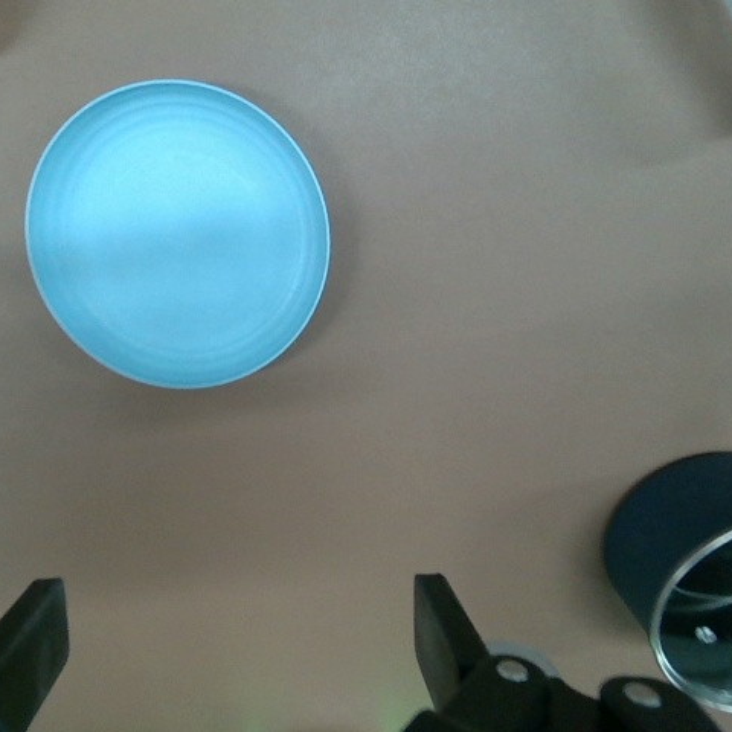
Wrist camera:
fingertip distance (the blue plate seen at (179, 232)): 29.2 cm
